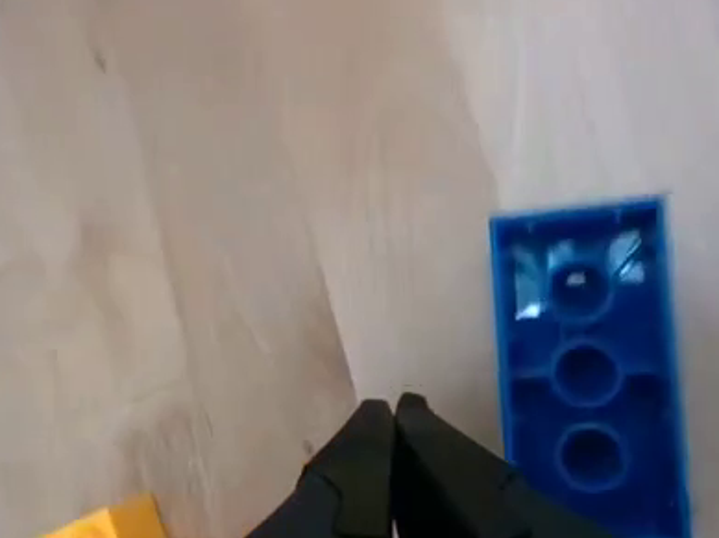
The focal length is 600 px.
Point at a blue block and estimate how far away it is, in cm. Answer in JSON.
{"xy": [579, 257], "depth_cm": 11.5}
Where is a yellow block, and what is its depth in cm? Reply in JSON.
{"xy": [122, 525], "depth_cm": 16.6}
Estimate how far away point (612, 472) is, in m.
0.11
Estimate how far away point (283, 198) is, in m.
0.16
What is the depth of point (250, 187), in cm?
16.6
